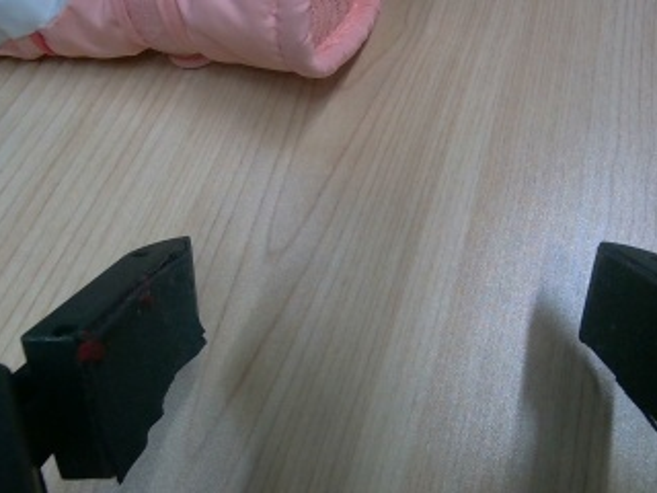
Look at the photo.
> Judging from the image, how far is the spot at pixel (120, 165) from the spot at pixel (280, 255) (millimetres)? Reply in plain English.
Roughly 61 mm in a straight line.
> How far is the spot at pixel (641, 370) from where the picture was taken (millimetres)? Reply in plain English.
72 mm from the camera.
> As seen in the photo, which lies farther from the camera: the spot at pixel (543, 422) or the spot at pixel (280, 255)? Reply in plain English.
The spot at pixel (280, 255) is farther.
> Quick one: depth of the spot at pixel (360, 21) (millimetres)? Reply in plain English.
About 136 mm.
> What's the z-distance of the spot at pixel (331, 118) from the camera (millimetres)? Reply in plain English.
About 136 mm.
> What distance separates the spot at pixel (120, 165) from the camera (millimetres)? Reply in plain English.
Maybe 138 mm.
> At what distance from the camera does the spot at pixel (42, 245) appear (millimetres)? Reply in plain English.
I'd estimate 130 mm.
